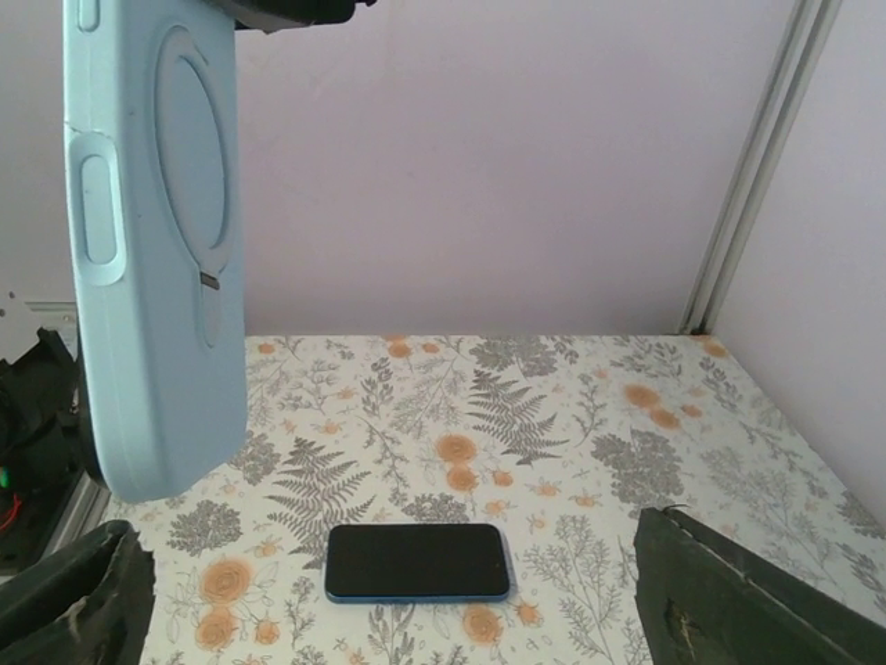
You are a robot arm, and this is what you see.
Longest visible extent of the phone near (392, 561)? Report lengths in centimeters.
14.7 cm
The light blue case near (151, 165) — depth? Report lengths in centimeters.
11.0 cm
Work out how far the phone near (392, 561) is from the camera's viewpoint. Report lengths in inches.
19.1 in
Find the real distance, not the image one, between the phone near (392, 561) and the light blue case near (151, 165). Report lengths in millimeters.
436 mm
